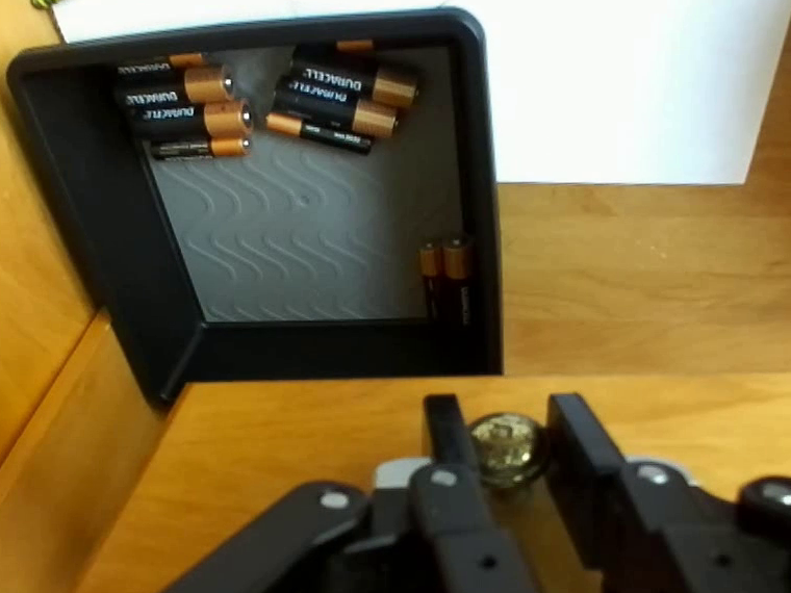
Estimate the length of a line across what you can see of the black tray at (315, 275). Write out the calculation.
Real size ≈ 17.8 cm
Opposite edges: (58, 229), (496, 185)
Size in pixels = sqrt((496 - 58)^2 + (229 - 185)^2) = 440 px
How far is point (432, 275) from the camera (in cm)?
34.1
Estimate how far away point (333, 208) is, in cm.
33.4
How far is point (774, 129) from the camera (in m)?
0.288
